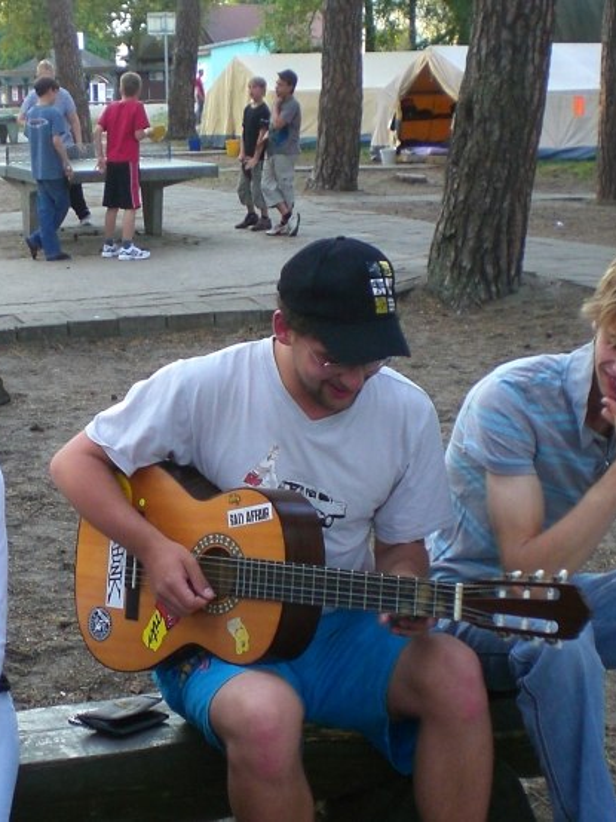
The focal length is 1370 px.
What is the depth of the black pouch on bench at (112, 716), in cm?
292.2
